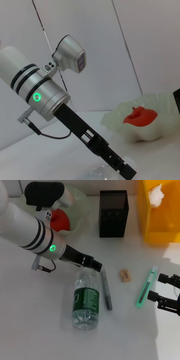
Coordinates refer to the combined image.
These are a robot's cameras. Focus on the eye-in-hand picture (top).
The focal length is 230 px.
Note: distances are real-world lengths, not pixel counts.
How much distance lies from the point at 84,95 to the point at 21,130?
0.967 feet

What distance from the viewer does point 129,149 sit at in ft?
1.584

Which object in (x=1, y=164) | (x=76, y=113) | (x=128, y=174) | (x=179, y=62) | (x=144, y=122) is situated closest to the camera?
(x=128, y=174)

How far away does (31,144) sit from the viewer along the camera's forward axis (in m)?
0.776

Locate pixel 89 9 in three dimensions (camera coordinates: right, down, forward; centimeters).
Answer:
(-0.1, -26.0, 73.6)

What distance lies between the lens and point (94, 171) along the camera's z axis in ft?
1.454

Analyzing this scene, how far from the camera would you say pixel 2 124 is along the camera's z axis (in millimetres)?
894

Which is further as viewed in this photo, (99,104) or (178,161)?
(99,104)

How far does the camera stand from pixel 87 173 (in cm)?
44.6

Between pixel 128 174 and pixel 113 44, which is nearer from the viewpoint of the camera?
pixel 128 174

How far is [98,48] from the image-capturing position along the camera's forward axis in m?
0.774

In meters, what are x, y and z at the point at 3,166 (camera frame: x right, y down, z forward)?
(-0.249, 0.222, 0.656)

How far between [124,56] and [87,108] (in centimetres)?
33.7

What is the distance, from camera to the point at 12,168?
614mm

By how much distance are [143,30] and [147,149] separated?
321 mm

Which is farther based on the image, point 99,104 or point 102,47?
point 99,104

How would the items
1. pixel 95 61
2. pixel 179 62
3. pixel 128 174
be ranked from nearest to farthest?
1. pixel 128 174
2. pixel 179 62
3. pixel 95 61

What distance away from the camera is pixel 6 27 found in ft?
2.962

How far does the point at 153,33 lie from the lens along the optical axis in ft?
1.963

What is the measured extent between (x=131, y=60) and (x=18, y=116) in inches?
20.48

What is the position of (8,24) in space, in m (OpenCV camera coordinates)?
(-0.326, -0.263, 0.907)

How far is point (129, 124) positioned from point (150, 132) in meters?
0.043

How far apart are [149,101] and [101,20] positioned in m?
0.294
